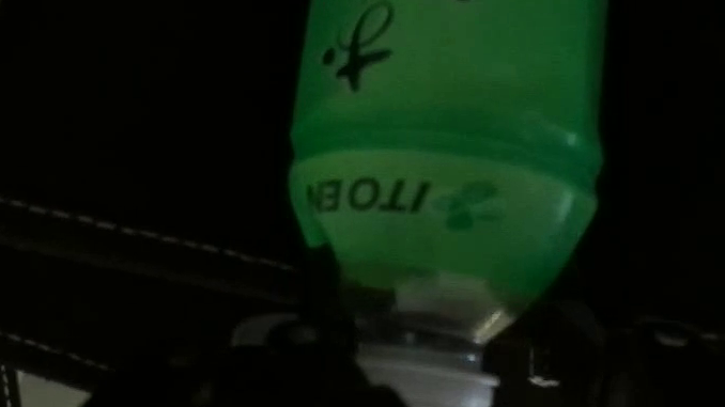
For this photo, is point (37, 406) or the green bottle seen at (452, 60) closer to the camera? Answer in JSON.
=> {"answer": "green bottle seen at (452, 60)"}
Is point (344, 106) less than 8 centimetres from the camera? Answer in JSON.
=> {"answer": false}
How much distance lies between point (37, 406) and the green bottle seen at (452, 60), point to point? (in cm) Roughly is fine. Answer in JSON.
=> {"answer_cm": 25}
